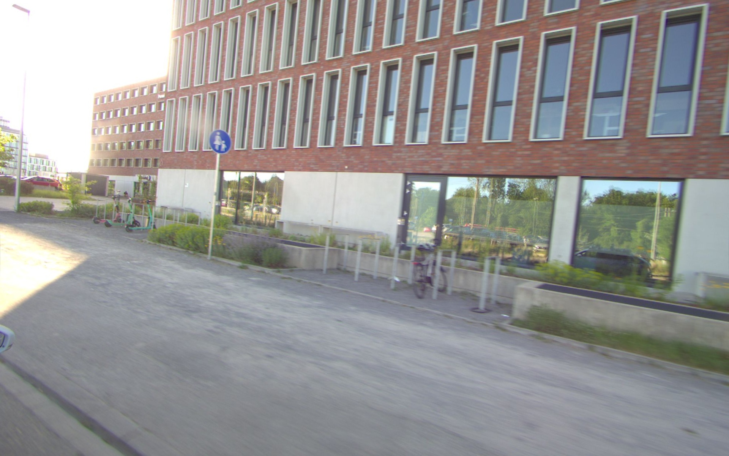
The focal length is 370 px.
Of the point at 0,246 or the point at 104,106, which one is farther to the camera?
the point at 104,106

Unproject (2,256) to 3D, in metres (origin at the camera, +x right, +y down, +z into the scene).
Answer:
(-7.10, 0.34, 7.31)

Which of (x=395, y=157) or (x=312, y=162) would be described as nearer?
(x=395, y=157)

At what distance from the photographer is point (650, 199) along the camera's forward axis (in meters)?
14.3

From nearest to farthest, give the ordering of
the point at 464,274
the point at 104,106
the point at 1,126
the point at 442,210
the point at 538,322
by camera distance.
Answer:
the point at 538,322
the point at 464,274
the point at 442,210
the point at 1,126
the point at 104,106

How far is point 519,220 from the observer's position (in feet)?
36.4

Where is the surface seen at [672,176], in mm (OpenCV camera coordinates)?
(7307, -1424, 8929)

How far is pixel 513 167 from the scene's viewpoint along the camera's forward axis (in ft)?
36.0

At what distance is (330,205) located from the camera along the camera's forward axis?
14828 mm

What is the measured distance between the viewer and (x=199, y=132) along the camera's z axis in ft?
65.4

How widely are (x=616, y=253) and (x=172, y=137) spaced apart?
2194 cm

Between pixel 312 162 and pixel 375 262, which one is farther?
pixel 312 162

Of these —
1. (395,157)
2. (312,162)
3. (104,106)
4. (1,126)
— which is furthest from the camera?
(104,106)

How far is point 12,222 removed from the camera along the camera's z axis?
1256cm

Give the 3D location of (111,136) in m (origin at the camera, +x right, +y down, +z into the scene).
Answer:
(-48.93, -18.74, 72.03)

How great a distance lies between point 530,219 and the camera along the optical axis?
1088 centimetres

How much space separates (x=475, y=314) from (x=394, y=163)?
7.57 metres

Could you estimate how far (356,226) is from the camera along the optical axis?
14119 mm

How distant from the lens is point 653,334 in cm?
556

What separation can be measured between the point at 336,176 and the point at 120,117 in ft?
241

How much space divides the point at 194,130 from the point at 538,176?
58.5 feet

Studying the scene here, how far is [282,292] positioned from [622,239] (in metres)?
8.63

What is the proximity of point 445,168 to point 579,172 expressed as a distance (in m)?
3.83
